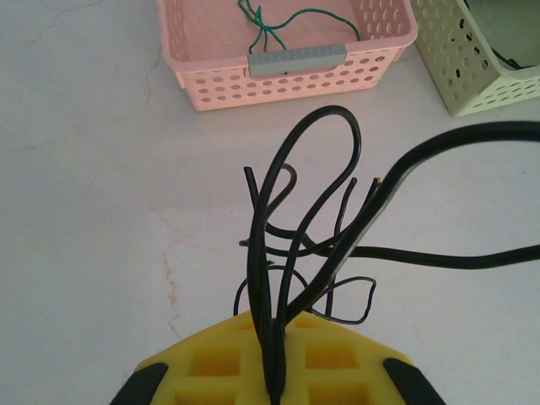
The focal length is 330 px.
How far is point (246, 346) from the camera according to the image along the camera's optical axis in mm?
71

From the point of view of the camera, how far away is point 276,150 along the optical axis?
32.9 centimetres

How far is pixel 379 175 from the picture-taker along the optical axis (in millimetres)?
324

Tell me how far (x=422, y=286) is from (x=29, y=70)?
0.450 metres

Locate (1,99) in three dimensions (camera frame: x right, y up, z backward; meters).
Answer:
(-0.277, 0.106, -0.338)

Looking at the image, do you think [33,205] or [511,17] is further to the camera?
[511,17]

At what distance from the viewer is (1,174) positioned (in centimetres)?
31.7

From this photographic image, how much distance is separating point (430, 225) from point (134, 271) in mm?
276

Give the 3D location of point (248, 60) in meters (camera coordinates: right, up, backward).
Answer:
(-0.017, 0.111, -0.258)

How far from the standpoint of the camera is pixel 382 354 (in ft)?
0.216

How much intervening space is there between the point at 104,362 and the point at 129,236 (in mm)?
107

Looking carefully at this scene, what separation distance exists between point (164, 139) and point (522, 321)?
1.217 ft

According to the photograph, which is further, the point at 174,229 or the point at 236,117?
the point at 236,117

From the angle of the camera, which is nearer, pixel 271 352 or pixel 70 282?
pixel 271 352

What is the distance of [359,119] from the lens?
13.40 inches

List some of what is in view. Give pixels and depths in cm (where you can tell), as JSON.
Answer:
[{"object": "pale green basket", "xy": [472, 67], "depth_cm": 29.2}, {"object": "pink basket", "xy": [278, 84], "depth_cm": 30.7}, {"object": "gray bar", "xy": [297, 59], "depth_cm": 26.0}, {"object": "thin green wire", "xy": [309, 10]}]

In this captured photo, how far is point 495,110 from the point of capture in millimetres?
348

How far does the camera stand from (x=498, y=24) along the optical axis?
37.1 cm
